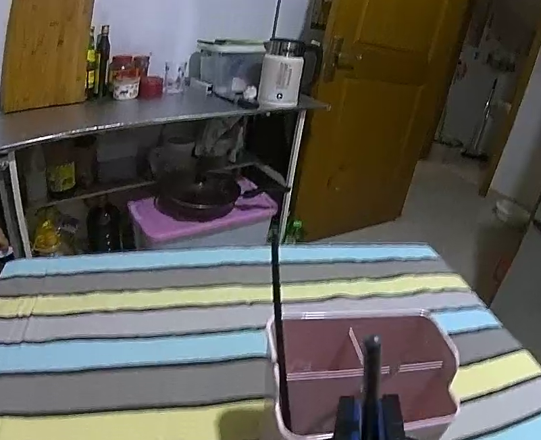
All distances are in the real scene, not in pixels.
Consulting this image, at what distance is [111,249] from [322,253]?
3.949ft

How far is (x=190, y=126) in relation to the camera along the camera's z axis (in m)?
1.664

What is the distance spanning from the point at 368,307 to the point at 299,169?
1.248m

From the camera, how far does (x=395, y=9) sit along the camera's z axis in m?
1.575

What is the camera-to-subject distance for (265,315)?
51.4 cm

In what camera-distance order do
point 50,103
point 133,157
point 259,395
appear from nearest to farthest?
point 259,395 < point 50,103 < point 133,157

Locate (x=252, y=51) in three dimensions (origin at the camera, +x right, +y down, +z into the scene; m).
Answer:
(-0.092, -0.624, 1.453)

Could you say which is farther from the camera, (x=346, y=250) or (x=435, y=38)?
(x=435, y=38)

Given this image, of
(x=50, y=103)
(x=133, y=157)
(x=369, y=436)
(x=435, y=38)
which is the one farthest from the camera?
(x=435, y=38)

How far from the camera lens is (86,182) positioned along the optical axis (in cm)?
146.7

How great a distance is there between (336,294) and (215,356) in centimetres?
20.8

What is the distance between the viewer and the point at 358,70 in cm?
164.9

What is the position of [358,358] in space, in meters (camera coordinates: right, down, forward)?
(0.069, 0.109, 0.310)

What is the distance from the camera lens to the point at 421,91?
192.8 centimetres

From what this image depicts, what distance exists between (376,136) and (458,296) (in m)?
1.439

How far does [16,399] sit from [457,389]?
505 mm

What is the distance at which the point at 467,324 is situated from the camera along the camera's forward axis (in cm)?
52.1

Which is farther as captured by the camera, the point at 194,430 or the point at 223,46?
the point at 223,46

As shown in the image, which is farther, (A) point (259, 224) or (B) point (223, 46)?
(A) point (259, 224)

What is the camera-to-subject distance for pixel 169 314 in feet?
1.643

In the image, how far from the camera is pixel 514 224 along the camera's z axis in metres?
2.526

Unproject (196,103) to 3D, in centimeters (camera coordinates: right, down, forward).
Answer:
(-26.3, -39.7, 136.8)

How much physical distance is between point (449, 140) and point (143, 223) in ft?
10.366
